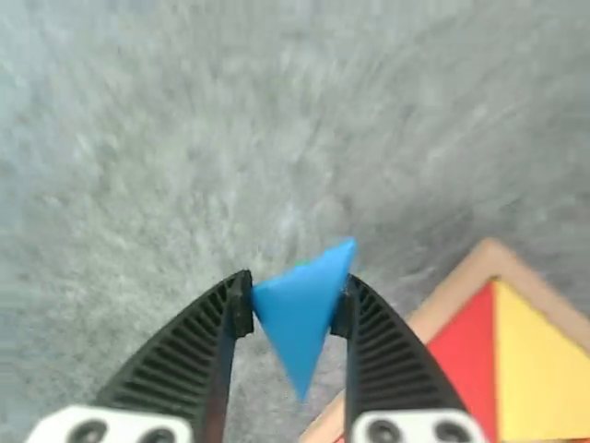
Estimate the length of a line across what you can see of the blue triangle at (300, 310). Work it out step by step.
True size ≈ 2.4 cm
Edge pixels: (251, 294), (330, 321)
Size in the image = sqrt((330 - 251)^2 + (321 - 294)^2) = 83 px
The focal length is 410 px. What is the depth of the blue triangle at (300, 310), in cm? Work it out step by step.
Depth = focal length * true size / size in the image = 410 * 2.4 / 83 = 11.9 cm
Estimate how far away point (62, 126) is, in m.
0.183
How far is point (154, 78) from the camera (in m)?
0.176
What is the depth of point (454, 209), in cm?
17.3
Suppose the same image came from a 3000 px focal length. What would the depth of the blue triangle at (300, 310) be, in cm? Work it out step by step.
Depth = focal length * true size / size in the image = 3000 * 2.4 / 83 = 86.7 cm
